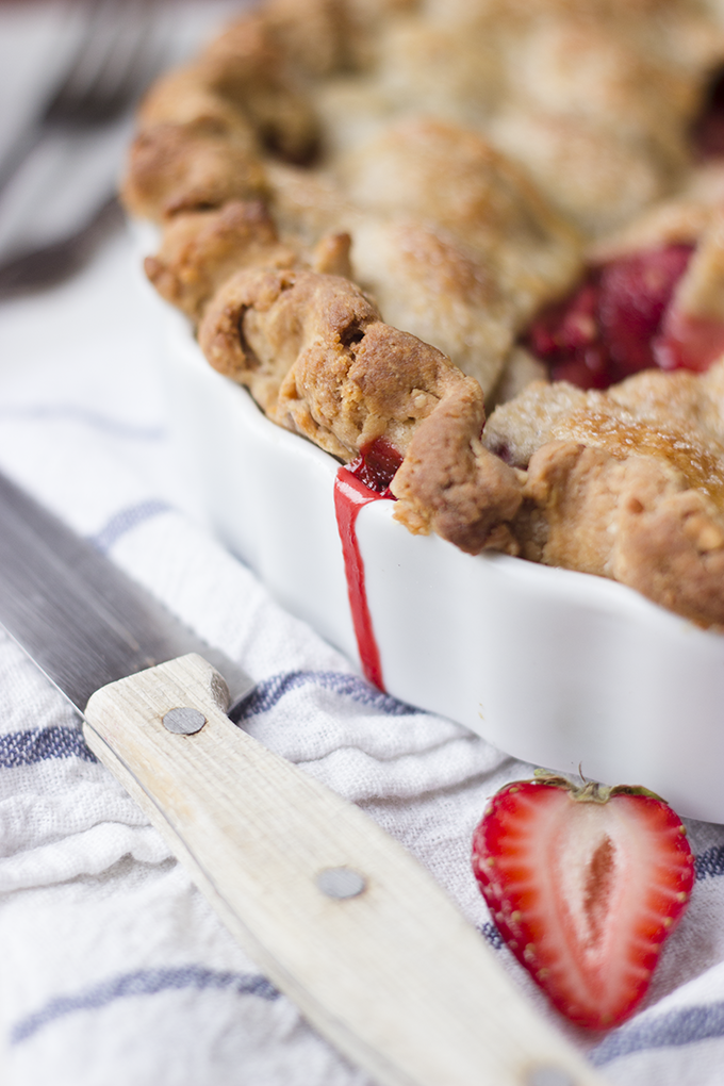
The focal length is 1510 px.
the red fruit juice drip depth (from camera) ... 24.3 centimetres
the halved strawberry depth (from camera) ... 22.1 centimetres
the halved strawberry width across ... 3.0 centimetres
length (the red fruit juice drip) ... 3.7 centimetres
